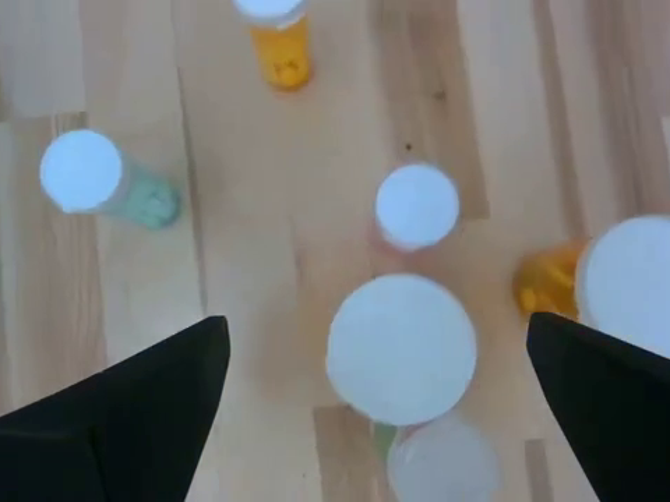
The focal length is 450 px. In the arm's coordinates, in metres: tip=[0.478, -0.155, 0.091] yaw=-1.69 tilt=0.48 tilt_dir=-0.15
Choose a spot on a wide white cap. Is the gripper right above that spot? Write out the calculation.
Wide white cap: pixel (404, 347)
Spot straight below the gripper: (368, 330)
Offset right in the picture: about 0.011 m
Offset up in the picture: about -0.005 m
Picture right, in the arm's axes = (cos(yaw), sin(yaw)) = (cos(-1.69), sin(-1.69)) = (-0.119, -0.993)
Picture up, in the arm's axes = (-sin(yaw), cos(yaw)) = (0.993, -0.119)
Move = offset right * picture right + offset up * picture up = 0.011 * (-0.119, -0.993) + (-0.005) * (0.993, -0.119) = (-0.006, -0.010) m
New position = tip + move = (0.478, -0.155) + (-0.006, -0.010) = (0.472, -0.165) m
Distance to move = sqrt((-0.006)^2 + (-0.010)^2) = 0.012 m
Lined up (within 0.02 m)? 0.012 < 0.02, so yes
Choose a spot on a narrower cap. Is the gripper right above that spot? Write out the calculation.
Narrower cap: pixel (416, 205)
Spot straight below the gripper: (368, 330)
Offset right in the picture: about 0.015 m
Offset up in the picture: about 0.039 m
Picture right, in the arm's axes = (cos(yaw), sin(yaw)) = (cos(-1.69), sin(-1.69)) = (-0.119, -0.993)
Picture up, in the arm's axes = (-sin(yaw), cos(yaw)) = (0.993, -0.119)
Move = offset right * picture right + offset up * picture up = 0.015 * (-0.119, -0.993) + 0.039 * (0.993, -0.119) = (0.037, -0.020) m
New position = tip + move = (0.478, -0.155) + (0.037, -0.020) = (0.515, -0.175) m
Distance to move = sqrt(0.037^2 + (-0.020)^2) = 0.042 m
Lined up (within 0.02 m)? 0.042 >= 0.02, so no
